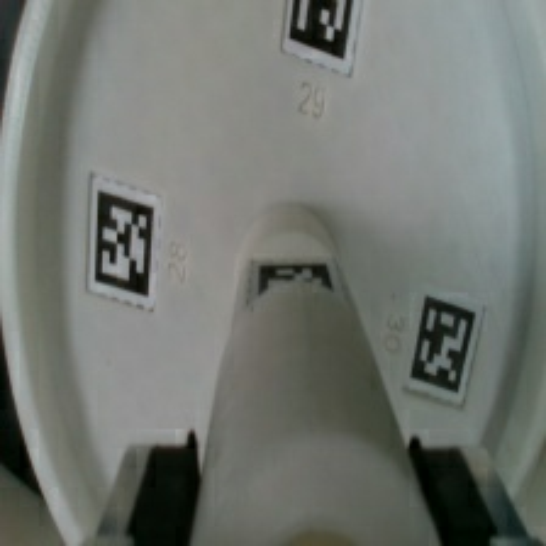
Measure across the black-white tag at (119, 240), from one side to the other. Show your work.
Physical size ≈ 2.5 cm
Opposite edges: (91, 240), (160, 242)
Apparent size = sqrt((160 - 91)^2 + (242 - 240)^2) = 69 px
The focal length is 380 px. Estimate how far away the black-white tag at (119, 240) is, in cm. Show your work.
Distance from the camera = focal length * physical size / apparent size = 380 * 2.5 / 69 = 13.8 cm
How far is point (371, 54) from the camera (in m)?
0.136
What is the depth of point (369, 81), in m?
0.137
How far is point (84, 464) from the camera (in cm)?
15.7
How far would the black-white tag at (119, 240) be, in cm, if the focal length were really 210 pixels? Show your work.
Distance from the camera = focal length * physical size / apparent size = 210 * 2.5 / 69 = 7.6 cm
